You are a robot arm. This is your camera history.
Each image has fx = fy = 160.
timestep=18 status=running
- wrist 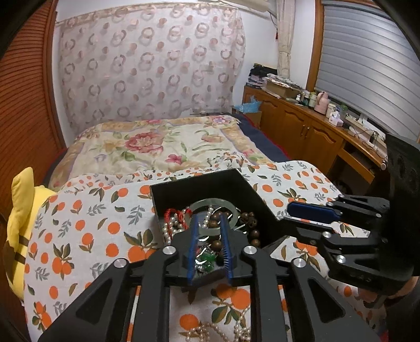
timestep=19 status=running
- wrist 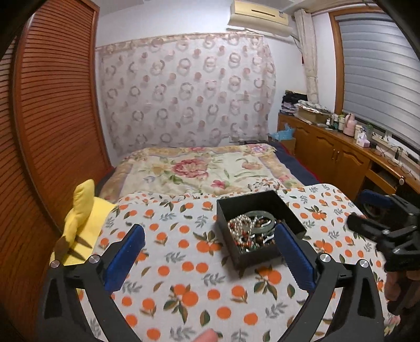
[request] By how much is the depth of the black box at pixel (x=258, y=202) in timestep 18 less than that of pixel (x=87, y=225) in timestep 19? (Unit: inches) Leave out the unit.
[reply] 8.0
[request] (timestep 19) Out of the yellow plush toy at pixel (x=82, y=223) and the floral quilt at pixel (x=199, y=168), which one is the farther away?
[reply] floral quilt
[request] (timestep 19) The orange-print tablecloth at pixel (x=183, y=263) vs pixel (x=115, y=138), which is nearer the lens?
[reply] orange-print tablecloth at pixel (x=183, y=263)
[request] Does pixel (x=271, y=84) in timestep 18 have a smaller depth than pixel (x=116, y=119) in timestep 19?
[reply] Yes.
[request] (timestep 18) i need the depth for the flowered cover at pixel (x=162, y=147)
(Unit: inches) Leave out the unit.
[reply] 36.1
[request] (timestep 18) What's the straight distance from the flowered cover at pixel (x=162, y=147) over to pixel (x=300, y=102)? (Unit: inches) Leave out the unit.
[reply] 60.1
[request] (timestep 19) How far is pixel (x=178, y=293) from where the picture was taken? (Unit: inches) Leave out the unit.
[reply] 7.8
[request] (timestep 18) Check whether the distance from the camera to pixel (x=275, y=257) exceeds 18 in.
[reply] No.
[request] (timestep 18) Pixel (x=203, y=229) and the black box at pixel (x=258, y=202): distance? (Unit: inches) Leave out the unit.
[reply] 3.1
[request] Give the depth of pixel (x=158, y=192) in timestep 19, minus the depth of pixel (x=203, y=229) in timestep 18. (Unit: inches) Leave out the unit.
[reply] 27.5
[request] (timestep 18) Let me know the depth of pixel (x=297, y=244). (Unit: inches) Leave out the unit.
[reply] 8.2
